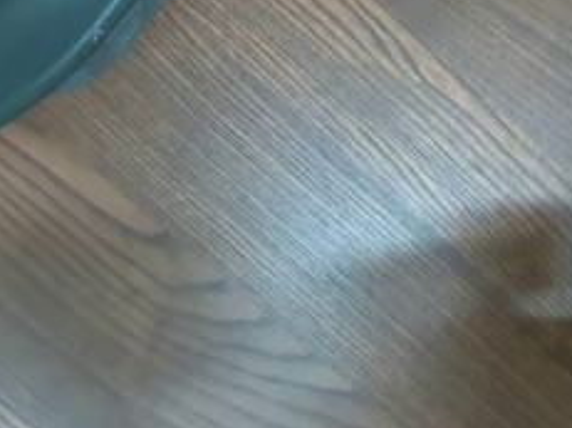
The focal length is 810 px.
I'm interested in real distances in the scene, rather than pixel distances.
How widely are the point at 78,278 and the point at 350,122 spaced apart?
0.162 m

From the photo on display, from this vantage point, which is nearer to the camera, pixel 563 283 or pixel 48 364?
pixel 48 364

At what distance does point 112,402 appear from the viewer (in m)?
0.411

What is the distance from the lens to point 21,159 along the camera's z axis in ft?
1.330

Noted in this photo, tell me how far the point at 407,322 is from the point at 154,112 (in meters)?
0.172

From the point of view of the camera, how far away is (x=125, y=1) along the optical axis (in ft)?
0.633

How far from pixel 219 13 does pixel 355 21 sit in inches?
2.79

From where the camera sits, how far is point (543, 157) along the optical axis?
43.7cm

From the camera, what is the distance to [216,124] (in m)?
0.416

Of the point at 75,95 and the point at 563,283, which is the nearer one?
the point at 75,95

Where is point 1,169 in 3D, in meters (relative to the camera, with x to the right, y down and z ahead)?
(-0.144, -0.022, 0.404)

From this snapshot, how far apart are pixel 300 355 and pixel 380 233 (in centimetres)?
7.6

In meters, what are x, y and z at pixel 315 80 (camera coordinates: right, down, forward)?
(0.015, -0.069, 0.422)

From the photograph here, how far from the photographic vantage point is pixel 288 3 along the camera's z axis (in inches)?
16.55

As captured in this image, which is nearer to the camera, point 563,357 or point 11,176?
point 11,176

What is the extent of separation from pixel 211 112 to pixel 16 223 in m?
0.114

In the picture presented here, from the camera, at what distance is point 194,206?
41.5 centimetres

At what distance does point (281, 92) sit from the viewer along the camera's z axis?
0.420 m

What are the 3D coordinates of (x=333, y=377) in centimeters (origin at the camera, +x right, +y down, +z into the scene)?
(2.5, 8.7, 42.4)

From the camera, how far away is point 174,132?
0.414 m

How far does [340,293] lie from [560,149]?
14.3 centimetres
